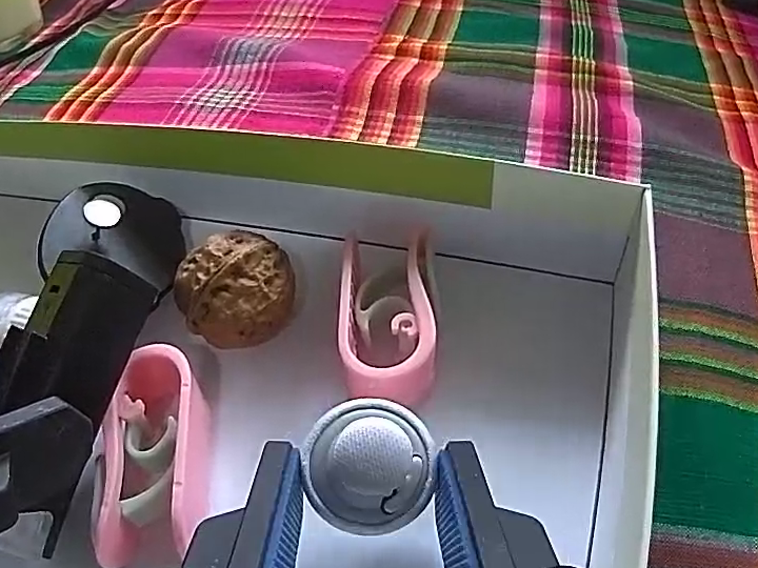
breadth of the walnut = 1 inch
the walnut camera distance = 6 inches
